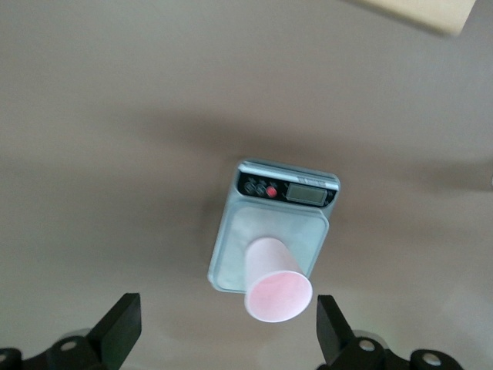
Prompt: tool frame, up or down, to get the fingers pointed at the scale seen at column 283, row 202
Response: It's up.

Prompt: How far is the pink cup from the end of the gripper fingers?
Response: That's about 182 mm.

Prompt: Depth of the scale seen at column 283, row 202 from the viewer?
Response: Roughly 393 mm.

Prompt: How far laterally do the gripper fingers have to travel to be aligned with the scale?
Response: Just about 55 mm to the right.

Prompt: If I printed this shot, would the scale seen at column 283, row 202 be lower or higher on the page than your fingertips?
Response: The scale seen at column 283, row 202 is higher in the shot.

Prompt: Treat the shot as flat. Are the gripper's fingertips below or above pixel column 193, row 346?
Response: The gripper's fingertips appear above pixel column 193, row 346 in the shot.

